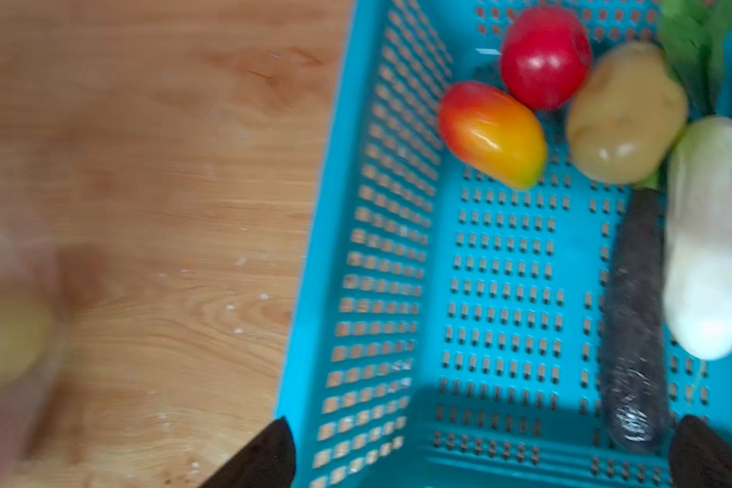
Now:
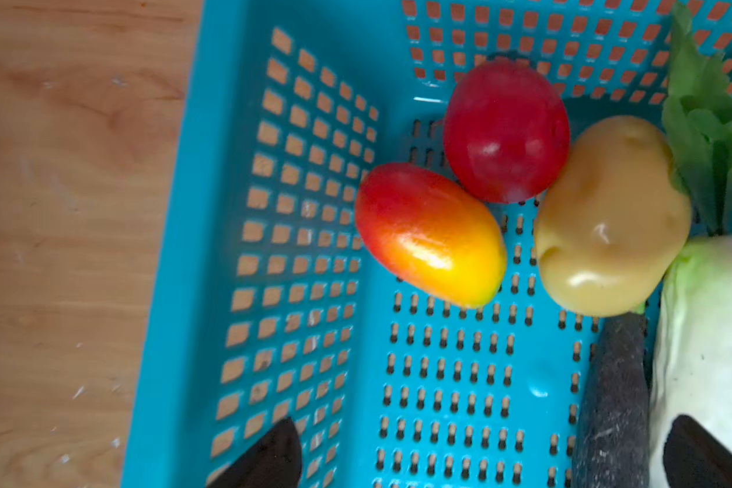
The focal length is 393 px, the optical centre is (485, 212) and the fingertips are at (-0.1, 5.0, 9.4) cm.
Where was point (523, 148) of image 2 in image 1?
[557, 58]
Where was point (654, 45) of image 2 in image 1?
out of view
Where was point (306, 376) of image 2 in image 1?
[400, 246]
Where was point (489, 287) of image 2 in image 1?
[534, 167]
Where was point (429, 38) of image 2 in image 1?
out of view
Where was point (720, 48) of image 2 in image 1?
out of view
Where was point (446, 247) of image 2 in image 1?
[503, 131]
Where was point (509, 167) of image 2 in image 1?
[548, 73]
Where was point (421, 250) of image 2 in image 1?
[485, 137]
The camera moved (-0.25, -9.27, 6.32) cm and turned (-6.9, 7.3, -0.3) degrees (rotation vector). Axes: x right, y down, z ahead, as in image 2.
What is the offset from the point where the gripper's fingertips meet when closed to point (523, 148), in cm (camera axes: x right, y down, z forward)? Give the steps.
In image 1: (557, 58)
Lens distortion: small
Without the rotation = (557, 58) rotated by (6.9, -7.3, 0.3) degrees = (510, 4)
Parallax in y = 4 - 148 = -144 px
Pixels from centre = 4 - 212 = -208 px
Depth = (focal length * move down - pixels from centre * move ahead) / parallax = (393 * (-9.27) - (-208) * 6.32) / (-144) = (-3643.11 - (-1314.56)) / (-144) = -2328.55 / (-144) = 16.2 cm
Right of the camera = (x - centre x) * depth / focal length = (523 - 485) * 16.2 / 393 = 1.6 cm
Down from the camera = (y - centre y) * depth / focal length = (148 - 212) * 16.2 / 393 = -2.6 cm
From the fingertips = (right, down, depth) - fingertips = (1.6, -2.6, 16.2) - (-0.1, 5.0, 9.4) = (1.7, -7.6, 6.8) cm
Is that point where the fingertips would close? no
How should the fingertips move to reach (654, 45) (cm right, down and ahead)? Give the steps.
In image 1: out of view, so can't triangulate
Depth by eye ~ 17.7 cm
Right of the camera ~ 7.6 cm
Down from the camera ~ -7.0 cm
From the fingertips = (right, down, depth) - fingertips = (7.6, -7.0, 17.7) - (-0.1, 5.0, 9.4) = (7.7, -12.0, 8.3) cm
Is that point where the fingertips would close? no
